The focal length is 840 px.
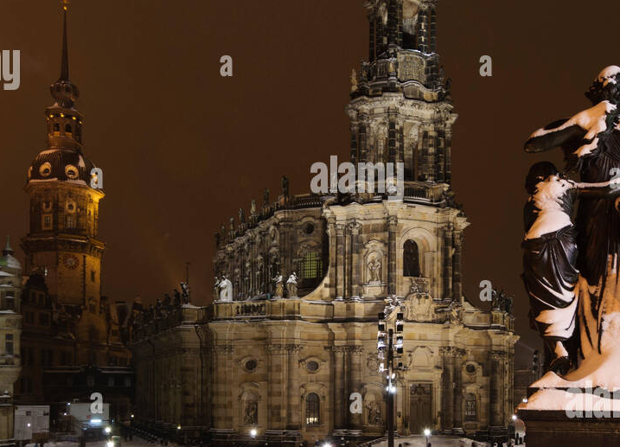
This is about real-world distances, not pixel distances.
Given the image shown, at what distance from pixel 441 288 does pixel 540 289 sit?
5093 cm

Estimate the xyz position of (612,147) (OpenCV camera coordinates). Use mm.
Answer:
(2939, -739, 8047)

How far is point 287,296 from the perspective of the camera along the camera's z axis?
57166 millimetres

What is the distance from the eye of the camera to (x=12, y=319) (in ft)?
185

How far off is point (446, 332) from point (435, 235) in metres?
6.69

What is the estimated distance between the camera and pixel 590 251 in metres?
7.98

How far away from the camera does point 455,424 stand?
5641cm

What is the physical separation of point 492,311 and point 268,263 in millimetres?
19581

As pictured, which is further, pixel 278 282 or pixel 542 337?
pixel 278 282

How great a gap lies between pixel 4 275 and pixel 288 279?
1896 cm

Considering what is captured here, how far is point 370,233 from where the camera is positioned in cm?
5780

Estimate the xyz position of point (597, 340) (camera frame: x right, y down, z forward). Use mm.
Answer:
(2651, 1078, 7669)

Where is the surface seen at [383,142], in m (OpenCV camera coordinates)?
(5.19, -5.72, 59.18)

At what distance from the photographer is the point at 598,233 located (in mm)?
7959

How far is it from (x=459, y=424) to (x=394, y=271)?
11.2 metres

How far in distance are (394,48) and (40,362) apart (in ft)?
129

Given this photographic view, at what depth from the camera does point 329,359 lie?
5690 centimetres

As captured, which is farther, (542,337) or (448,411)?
(448,411)

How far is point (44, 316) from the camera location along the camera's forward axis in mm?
73742

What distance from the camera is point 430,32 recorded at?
62.6m

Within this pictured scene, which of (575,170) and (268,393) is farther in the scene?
(268,393)
